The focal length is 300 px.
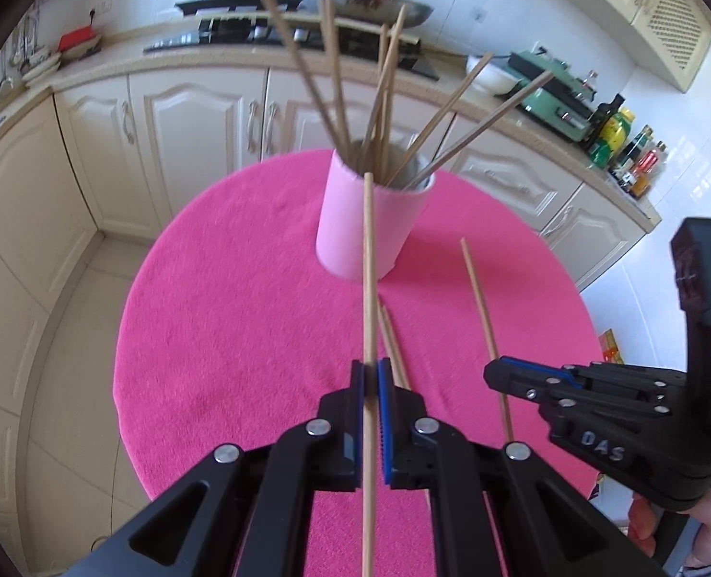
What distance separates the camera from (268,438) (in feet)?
0.58

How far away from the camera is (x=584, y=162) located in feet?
1.82

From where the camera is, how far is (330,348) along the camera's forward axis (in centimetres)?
22.5

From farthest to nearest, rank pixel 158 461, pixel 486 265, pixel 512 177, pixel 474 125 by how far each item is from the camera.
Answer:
pixel 512 177 → pixel 474 125 → pixel 486 265 → pixel 158 461

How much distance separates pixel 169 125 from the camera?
54.9cm

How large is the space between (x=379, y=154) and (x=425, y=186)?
0.05 m

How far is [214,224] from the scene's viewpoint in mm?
266

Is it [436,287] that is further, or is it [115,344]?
[115,344]

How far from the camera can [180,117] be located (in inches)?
20.92

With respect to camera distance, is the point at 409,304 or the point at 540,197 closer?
the point at 409,304

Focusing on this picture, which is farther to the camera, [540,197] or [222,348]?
[540,197]

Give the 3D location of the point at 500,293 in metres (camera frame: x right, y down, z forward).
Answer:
(0.163, 0.005, 0.303)

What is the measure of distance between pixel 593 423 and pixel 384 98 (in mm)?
251

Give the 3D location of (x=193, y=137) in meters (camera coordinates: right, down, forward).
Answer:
(-0.408, -0.377, 0.587)

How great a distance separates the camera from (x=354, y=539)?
0.15 metres

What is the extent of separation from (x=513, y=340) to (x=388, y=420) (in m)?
0.25

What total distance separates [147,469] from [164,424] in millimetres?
39

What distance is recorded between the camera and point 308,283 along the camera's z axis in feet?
0.83

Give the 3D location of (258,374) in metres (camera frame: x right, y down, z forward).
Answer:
(-0.071, 0.062, 0.200)

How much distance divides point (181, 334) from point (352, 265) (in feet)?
0.50

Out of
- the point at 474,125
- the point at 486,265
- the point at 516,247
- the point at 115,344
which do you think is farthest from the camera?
the point at 115,344

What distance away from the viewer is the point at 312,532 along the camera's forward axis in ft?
0.47

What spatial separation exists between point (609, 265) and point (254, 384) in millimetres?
1159
